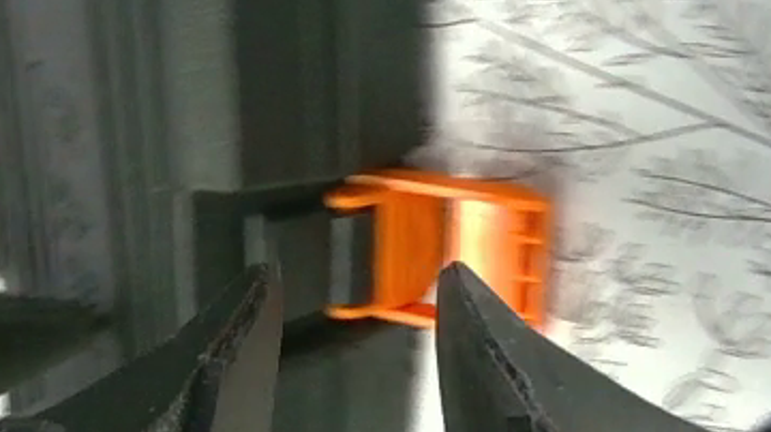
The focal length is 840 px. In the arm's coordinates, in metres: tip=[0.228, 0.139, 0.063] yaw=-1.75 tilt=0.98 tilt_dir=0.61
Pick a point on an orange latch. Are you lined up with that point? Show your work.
Orange latch: pixel (435, 221)
Where the gripper would land if lowered vertically: (530, 221)
Gap right in the image ≈ -0.026 m
Gap up in the image ≈ -0.006 m
Image right, in the arm's axes = (cos(yaw), sin(yaw)) = (cos(-1.75), sin(-1.75)) = (-0.178, -0.984)
Image up, in the arm's axes = (-sin(yaw), cos(yaw)) = (0.984, -0.178)
Move = gap right × image right + gap up × image up = -0.026 × (-0.178, -0.984) + (-0.006) × (0.984, -0.178) = (-0.001, 0.027) m
Goal = tip + move = (0.228, 0.139) + (-0.001, 0.027) = (0.227, 0.166) m
Distance to move = √((-0.001)² + 0.027²) = 0.027 m
Lined up (within 0.02 m)? 0.027 ≥ 0.02, so no
